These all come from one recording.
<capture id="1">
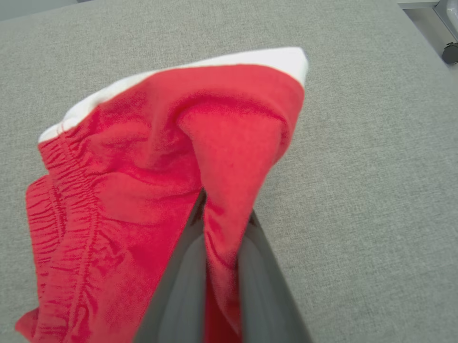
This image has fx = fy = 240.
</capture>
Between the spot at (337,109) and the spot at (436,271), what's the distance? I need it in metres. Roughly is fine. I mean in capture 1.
0.14 m

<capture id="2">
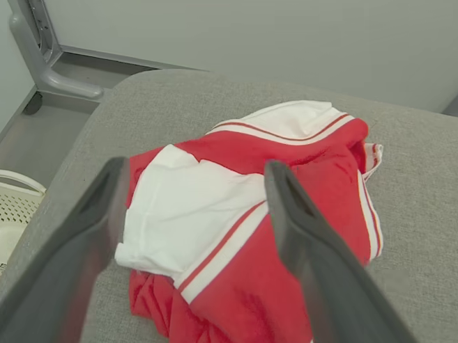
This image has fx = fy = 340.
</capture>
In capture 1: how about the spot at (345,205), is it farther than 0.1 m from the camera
yes

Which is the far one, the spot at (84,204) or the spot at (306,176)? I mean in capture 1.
the spot at (306,176)

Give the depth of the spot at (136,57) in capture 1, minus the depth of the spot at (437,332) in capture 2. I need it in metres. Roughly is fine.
-0.06 m

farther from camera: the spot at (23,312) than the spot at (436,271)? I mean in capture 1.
no

